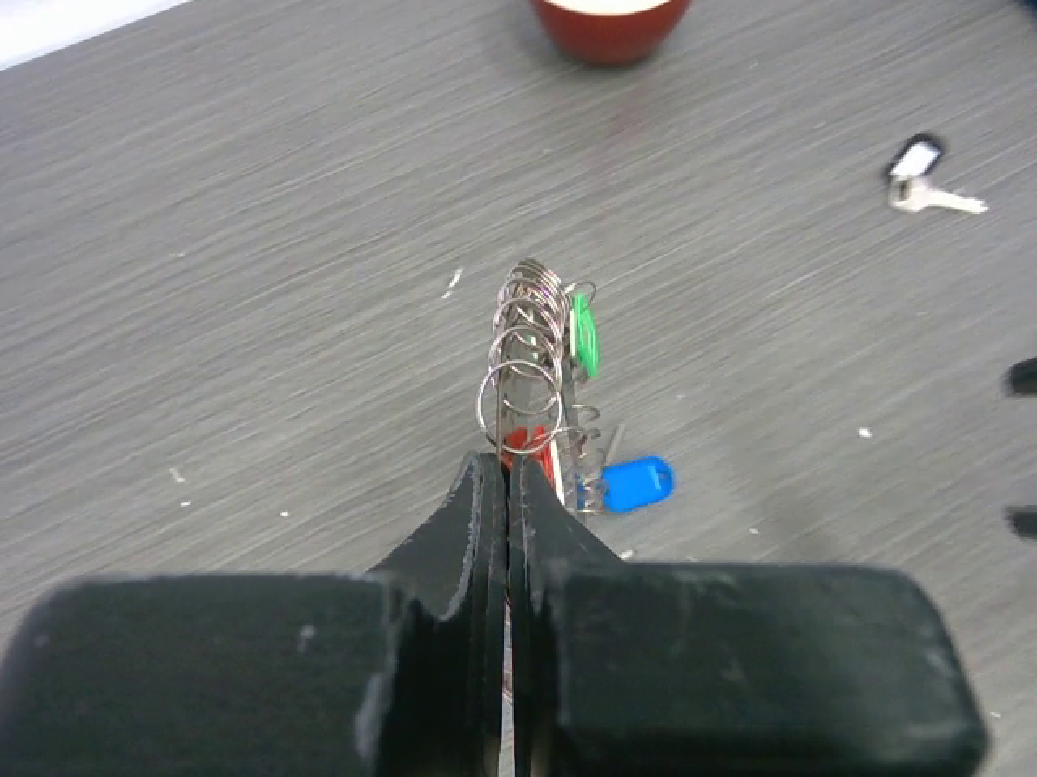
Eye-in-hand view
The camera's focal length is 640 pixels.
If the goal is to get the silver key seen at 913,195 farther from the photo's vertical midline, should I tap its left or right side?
left

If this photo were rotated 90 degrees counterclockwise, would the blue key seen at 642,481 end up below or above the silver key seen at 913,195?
below

